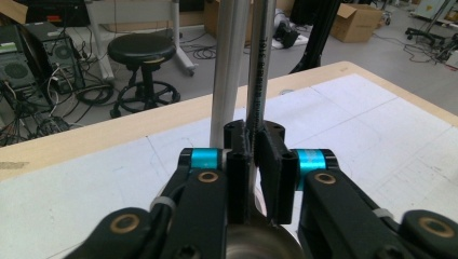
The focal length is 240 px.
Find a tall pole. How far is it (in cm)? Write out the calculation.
Position in the image: (229, 65)
Opposite edges: (215, 72), (239, 75)
Span in the image = √((239 − 215)² + (75 − 72)²) = 24 px
Actual span ≈ 1.6 cm
Distance from the camera = focal length × actual span ÷ span in the image = 240 × 1.6 ÷ 24 = 16.0 cm
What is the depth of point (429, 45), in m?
3.236
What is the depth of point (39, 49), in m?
1.258
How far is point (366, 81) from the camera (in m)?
0.639
